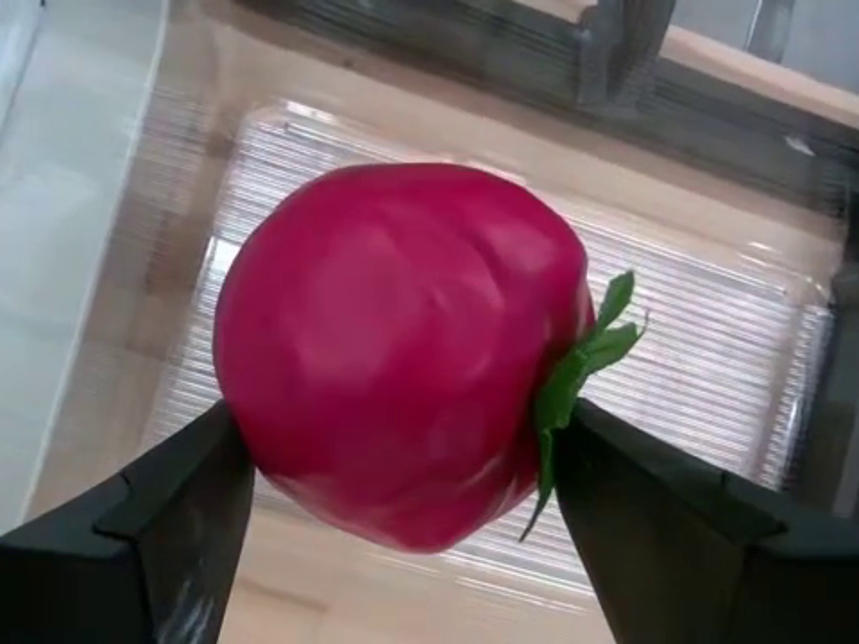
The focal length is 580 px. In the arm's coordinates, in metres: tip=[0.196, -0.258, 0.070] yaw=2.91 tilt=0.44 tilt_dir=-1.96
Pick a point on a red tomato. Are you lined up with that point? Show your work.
Red tomato: at (398, 349)
Going straight down, the gripper lands at: (403, 424)
Gap right in the picture ≈ -0.006 m
Gap up in the picture ≈ 0.012 m
Picture right, in the arm's axes = (cos(yaw), sin(yaw)) = (cos(2.91), sin(2.91)) = (-0.973, 0.230)
Picture up, in the arm's axes = (-sin(yaw), cos(yaw)) = (-0.230, -0.973)
Move = gap right × picture right + gap up × picture up = -0.006 × (-0.973, 0.230) + 0.012 × (-0.230, -0.973) = (0.003, -0.013) m
New position = tip + move = (0.196, -0.258) + (0.003, -0.013) = (0.199, -0.271) m
Length of the move = √(0.003² + (-0.013)²) = 0.013 m
Lined up (within 0.02 m)? 0.013 < 0.02, so yes
